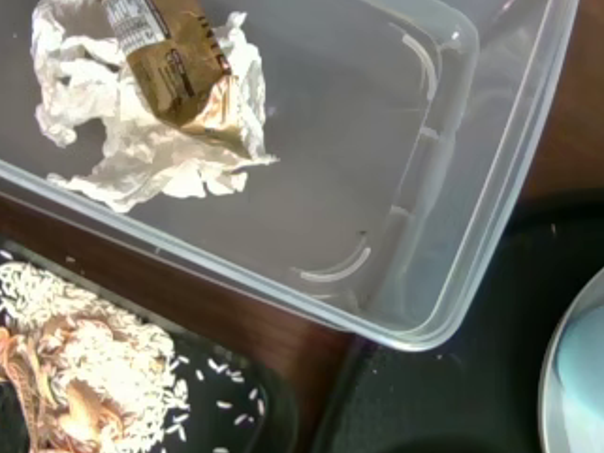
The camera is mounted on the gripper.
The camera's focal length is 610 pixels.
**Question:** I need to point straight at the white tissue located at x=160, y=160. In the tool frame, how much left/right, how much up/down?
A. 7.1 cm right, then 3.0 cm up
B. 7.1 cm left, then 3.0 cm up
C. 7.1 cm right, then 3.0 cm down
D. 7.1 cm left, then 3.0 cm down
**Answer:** D. 7.1 cm left, then 3.0 cm down

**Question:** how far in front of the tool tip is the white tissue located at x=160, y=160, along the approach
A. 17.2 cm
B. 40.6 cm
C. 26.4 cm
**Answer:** A. 17.2 cm

